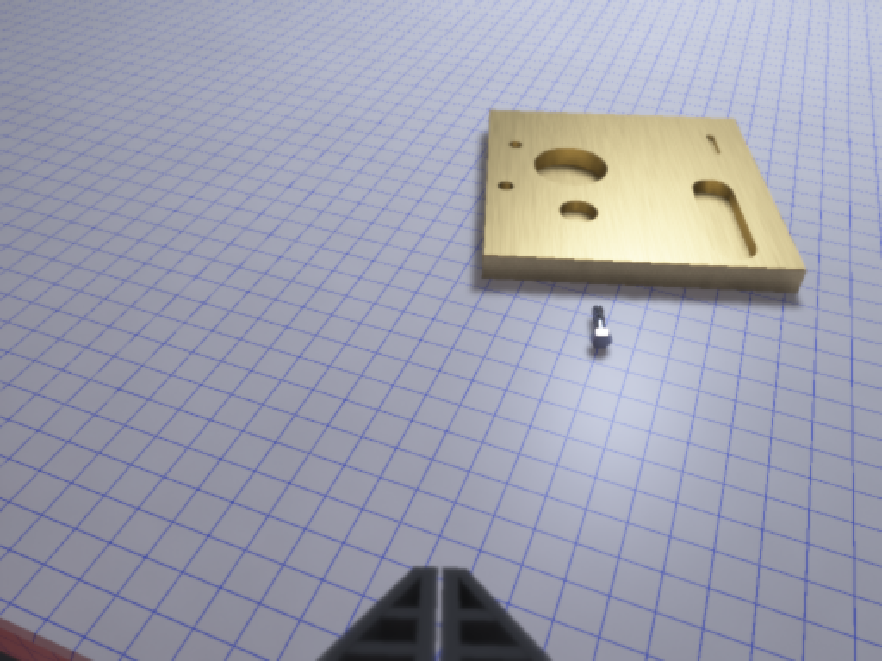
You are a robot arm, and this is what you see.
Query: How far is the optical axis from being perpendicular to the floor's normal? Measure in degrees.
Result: 42°.
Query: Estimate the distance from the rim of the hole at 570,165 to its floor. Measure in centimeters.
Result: 1.0 centimetres.
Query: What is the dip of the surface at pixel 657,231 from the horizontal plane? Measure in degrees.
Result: 0°.
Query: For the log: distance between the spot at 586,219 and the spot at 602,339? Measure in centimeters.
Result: 8.4 centimetres.
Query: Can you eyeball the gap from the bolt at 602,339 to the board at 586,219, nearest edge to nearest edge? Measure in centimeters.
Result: 2.2 centimetres.
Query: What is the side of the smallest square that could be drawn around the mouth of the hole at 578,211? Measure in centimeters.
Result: 1.9 centimetres.
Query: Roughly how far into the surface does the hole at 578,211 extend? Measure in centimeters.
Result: 0.6 centimetres.
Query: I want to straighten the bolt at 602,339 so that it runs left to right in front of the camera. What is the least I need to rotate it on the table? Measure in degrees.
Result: 86°.
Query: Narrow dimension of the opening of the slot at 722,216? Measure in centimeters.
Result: 2.1 centimetres.
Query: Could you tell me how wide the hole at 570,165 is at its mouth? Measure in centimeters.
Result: 3.9 centimetres.
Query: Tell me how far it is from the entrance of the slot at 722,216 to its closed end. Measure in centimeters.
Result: 0.8 centimetres.
